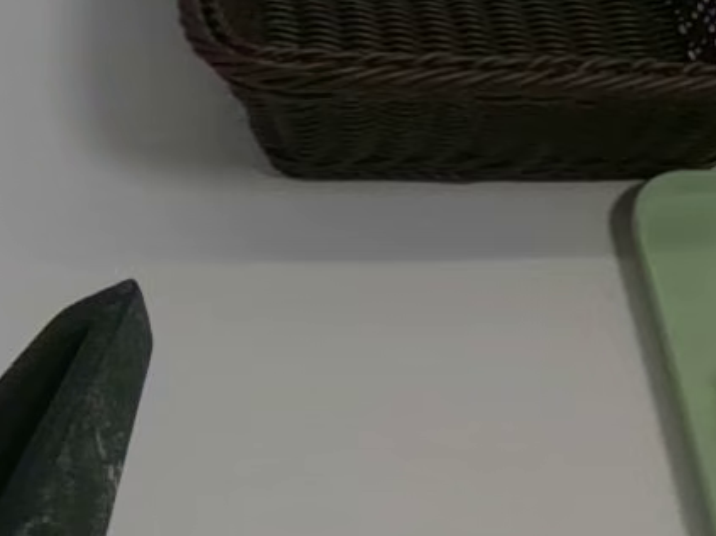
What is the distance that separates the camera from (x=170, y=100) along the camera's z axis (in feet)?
1.78

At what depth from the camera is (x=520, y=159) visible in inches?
19.87

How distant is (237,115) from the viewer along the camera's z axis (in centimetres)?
53.8

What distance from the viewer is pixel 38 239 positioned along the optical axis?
0.48m

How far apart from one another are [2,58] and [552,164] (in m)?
0.27

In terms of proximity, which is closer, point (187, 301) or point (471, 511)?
point (471, 511)

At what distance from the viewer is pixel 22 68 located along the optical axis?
551 millimetres

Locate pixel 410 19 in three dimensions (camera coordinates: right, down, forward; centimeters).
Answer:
(2.9, -12.9, 58.1)

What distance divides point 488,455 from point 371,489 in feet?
0.16

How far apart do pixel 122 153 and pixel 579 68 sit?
213 millimetres

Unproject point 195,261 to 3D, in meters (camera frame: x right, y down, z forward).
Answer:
(-0.068, -0.002, 0.482)

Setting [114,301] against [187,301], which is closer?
[114,301]

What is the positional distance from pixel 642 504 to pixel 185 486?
0.18m

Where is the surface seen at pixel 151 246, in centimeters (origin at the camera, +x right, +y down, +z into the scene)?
(-8.8, -0.9, 48.6)

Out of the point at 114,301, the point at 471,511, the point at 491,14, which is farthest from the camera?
the point at 491,14

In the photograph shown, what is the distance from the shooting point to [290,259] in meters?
0.48

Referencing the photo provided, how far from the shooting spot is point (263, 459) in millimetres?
423

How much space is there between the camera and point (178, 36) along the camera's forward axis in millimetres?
572

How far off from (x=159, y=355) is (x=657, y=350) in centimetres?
20.9

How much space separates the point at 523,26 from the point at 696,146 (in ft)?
0.43

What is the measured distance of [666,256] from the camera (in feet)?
1.62

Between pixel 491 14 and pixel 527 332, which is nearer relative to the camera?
pixel 527 332

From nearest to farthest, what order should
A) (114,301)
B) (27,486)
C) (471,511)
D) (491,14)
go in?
(27,486) < (114,301) < (471,511) < (491,14)
